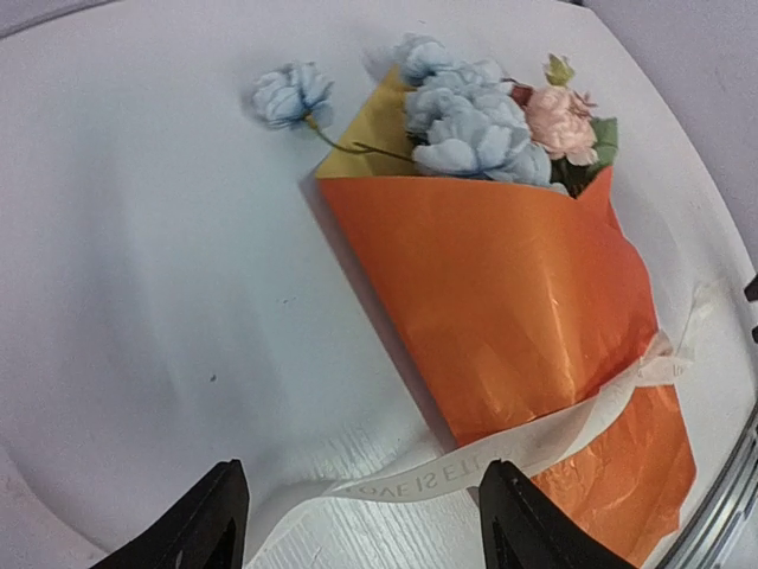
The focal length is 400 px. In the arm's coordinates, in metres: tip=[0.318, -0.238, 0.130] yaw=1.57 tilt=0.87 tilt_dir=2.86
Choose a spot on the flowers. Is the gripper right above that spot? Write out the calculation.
Flowers: pixel (475, 123)
Where the gripper would land: (296, 452)
Gap right in the image ~ 0.073 m
Gap up in the image ~ 0.170 m
Image right, in the arm's axes = (cos(yaw), sin(yaw)) = (cos(1.57), sin(1.57)) = (0.001, 1.000)
Image up, in the arm's axes = (-sin(yaw), cos(yaw)) = (-1.000, 0.001)
Move = gap right * image right + gap up * image up = 0.073 * (0.001, 1.000) + 0.170 * (-1.000, 0.001) = (-0.170, 0.073) m
Goal = tip + move = (0.318, -0.238) + (-0.170, 0.073) = (0.148, -0.165) m
Distance to move = sqrt((-0.170)**2 + 0.073**2) = 0.185 m
Lined up (within 0.02 m)? 0.185 >= 0.02, so no
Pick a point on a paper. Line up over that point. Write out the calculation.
Paper: pixel (509, 296)
Where the gripper would land: (296, 452)
Gap right in the image ~ 0.101 m
Gap up in the image ~ 0.081 m
Image right, in the arm's axes = (cos(yaw), sin(yaw)) = (cos(1.57), sin(1.57)) = (0.001, 1.000)
Image up, in the arm's axes = (-sin(yaw), cos(yaw)) = (-1.000, 0.001)
Move = gap right * image right + gap up * image up = 0.101 * (0.001, 1.000) + 0.081 * (-1.000, 0.001) = (-0.081, 0.101) m
Goal = tip + move = (0.318, -0.238) + (-0.081, 0.101) = (0.237, -0.137) m
Distance to move = sqrt((-0.081)**2 + 0.101**2) = 0.129 m
Lined up before the move (within 0.02 m)? 0.129 >= 0.02, so no
